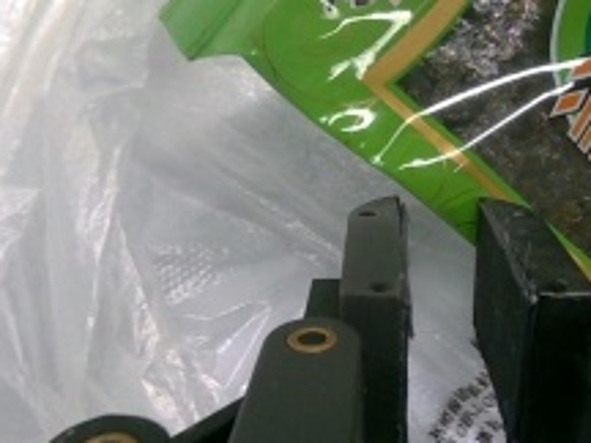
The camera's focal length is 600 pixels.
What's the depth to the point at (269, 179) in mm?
133 mm
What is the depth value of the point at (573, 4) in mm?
113 mm
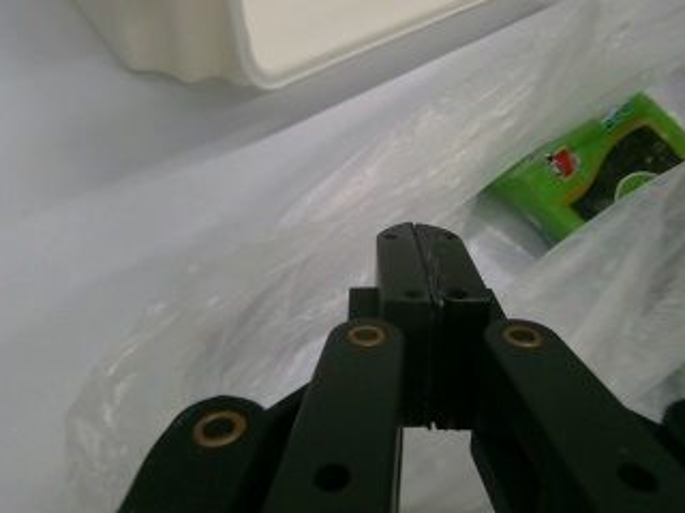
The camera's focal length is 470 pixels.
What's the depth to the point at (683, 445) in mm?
52 mm
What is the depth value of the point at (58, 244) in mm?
157 mm
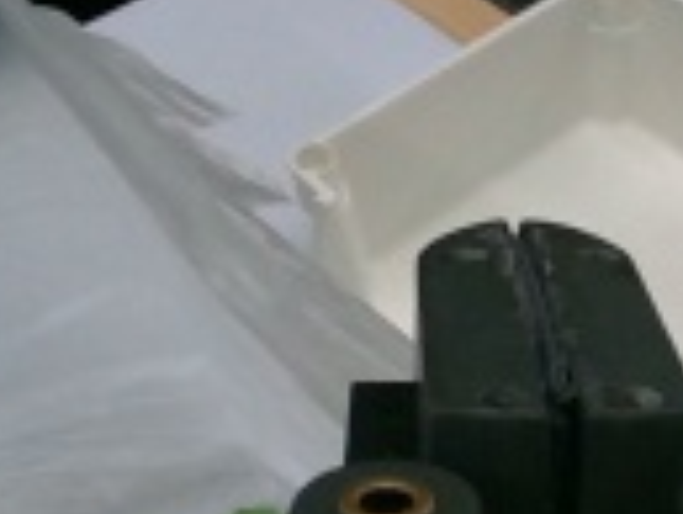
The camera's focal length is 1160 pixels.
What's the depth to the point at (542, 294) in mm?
96 mm
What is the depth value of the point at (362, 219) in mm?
508 mm
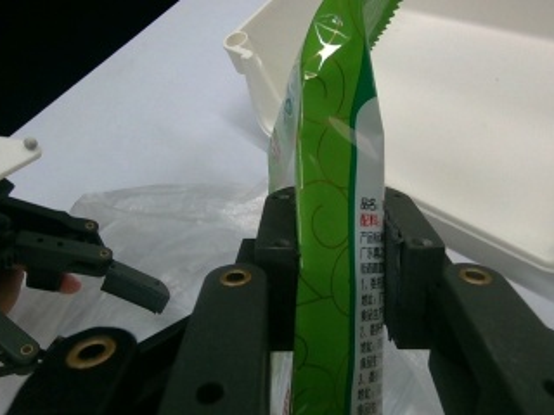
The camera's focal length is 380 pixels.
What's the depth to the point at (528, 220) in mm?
221 mm
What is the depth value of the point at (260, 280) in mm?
72 mm
